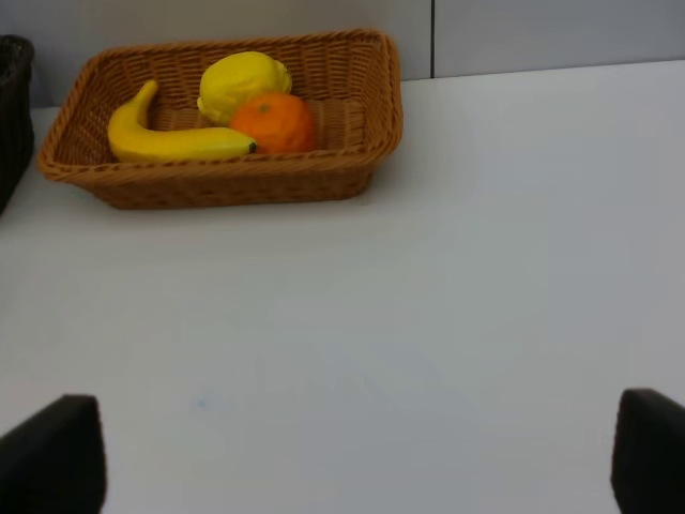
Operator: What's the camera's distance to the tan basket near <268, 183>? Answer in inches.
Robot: 20.9 in.
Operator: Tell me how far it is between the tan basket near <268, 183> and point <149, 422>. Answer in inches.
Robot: 8.2 in.
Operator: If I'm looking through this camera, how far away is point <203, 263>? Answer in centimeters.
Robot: 52.9 cm.
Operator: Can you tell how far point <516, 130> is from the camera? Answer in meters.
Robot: 0.604 m.
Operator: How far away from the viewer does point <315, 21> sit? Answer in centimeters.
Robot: 63.0 cm.
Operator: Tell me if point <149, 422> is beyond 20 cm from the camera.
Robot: Yes.
